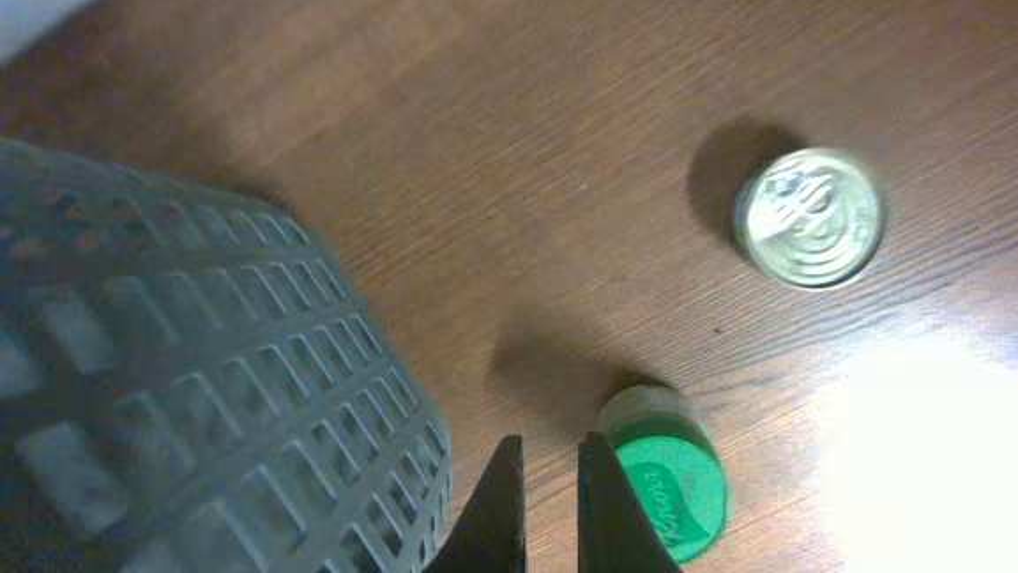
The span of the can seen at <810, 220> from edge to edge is 3.0 inches.
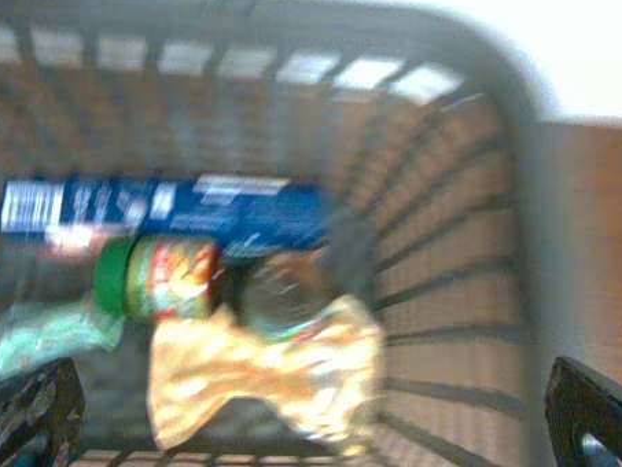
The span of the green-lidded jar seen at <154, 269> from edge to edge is 3.4 inches.
